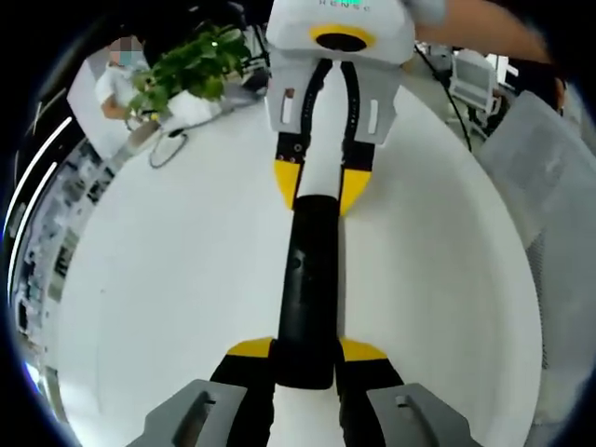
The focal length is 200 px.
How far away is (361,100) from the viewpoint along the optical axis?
11.1 cm

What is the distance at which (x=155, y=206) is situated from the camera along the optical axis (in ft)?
0.922

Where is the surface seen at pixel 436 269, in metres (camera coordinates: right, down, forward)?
(0.113, 0.028, 0.146)

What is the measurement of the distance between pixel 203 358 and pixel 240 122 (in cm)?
42.9

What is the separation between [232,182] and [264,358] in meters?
0.235

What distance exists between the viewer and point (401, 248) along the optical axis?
163 millimetres

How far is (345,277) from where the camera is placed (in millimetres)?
161

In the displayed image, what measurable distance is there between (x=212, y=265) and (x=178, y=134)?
0.530 m

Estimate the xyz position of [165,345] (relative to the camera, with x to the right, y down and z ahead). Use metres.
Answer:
(-0.160, 0.121, 0.154)

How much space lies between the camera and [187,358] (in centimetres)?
14.5

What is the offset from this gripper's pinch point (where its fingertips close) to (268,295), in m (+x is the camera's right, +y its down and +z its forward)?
(-0.032, 0.000, 0.042)

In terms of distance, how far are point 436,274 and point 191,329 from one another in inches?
9.42

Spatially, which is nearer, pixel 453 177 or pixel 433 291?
pixel 433 291

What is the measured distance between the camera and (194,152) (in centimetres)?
34.2

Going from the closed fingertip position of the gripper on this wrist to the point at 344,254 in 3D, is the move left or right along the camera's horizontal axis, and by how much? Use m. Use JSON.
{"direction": "right", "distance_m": 0.034}

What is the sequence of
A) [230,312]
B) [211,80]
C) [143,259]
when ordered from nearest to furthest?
[230,312]
[143,259]
[211,80]

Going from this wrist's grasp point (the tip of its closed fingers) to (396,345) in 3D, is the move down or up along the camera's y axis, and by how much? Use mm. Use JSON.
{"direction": "down", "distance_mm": 33}

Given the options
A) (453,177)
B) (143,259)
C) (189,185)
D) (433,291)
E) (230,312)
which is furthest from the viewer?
(189,185)

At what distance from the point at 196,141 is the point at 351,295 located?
46.4 centimetres

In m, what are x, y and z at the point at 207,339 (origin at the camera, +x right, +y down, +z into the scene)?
(-0.096, 0.097, 0.153)

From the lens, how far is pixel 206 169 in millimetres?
289

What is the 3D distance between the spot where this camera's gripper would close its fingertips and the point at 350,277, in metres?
0.056

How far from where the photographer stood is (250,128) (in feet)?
1.081

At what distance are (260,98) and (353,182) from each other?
44.7 centimetres

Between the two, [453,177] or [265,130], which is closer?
[453,177]

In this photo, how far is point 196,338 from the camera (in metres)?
0.155

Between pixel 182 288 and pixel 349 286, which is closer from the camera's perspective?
pixel 349 286
